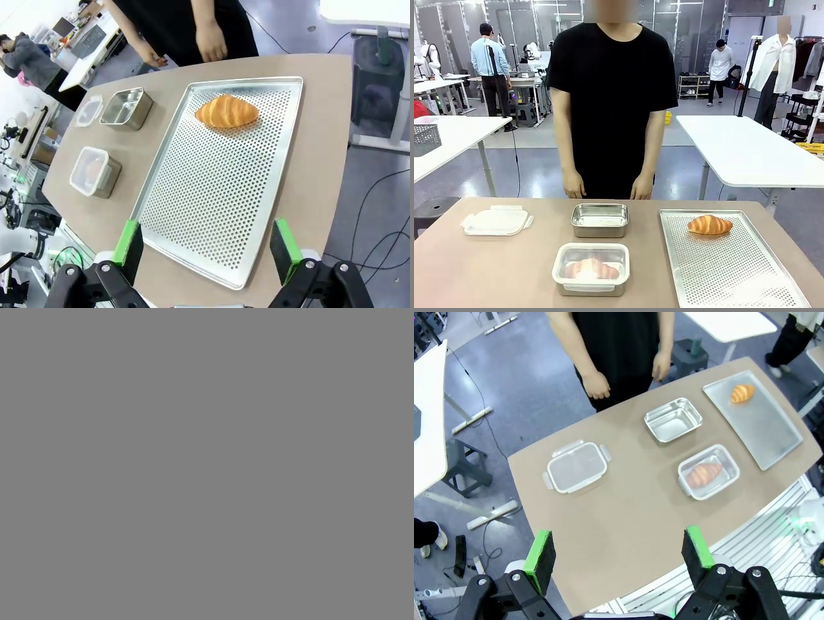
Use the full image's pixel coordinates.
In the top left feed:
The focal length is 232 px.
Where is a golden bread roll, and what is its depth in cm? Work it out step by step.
Location: (226, 110)
Edges: (226, 94), (226, 128)
Size in the image = 128 - 94 = 34 px
True size: about 6.9 cm
Depth = focal length * true size / size in the image = 232 * 6.9 / 34 = 47.1 cm
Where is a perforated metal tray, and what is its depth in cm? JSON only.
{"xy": [211, 206], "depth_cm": 42.2}
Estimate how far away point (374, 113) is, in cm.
99.0
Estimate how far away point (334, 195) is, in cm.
31.5
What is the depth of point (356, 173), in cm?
101.8
